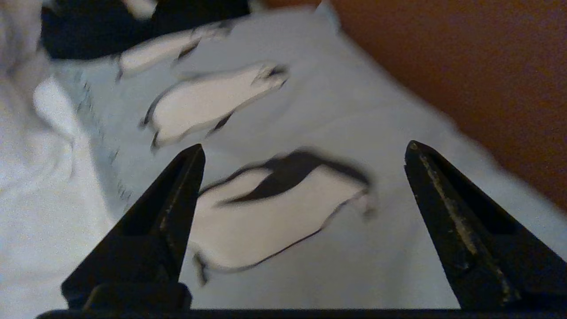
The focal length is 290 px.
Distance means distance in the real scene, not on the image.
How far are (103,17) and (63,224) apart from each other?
45.2 cm

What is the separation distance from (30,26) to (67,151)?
348mm

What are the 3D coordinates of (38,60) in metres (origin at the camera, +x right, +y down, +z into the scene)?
(-0.448, -0.184, 0.521)

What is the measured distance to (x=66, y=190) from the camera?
410 millimetres

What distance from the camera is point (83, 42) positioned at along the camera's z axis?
1.799ft

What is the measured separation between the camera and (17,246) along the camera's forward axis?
0.351 meters

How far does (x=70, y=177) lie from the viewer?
0.424 m

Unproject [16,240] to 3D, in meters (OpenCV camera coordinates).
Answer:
(-0.333, 0.099, 0.356)

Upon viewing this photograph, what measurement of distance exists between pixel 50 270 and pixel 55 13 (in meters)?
0.536

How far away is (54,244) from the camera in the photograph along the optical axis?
35.8 centimetres

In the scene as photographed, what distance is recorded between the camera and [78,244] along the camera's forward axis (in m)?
0.361

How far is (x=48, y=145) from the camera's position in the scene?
0.440 metres

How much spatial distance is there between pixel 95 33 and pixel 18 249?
0.426 metres

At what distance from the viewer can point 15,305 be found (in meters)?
0.310

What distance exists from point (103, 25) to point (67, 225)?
1.408 feet

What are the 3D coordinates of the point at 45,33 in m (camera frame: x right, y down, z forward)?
(-0.464, -0.249, 0.556)

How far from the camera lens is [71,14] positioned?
0.582m

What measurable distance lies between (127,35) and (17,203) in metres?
0.374
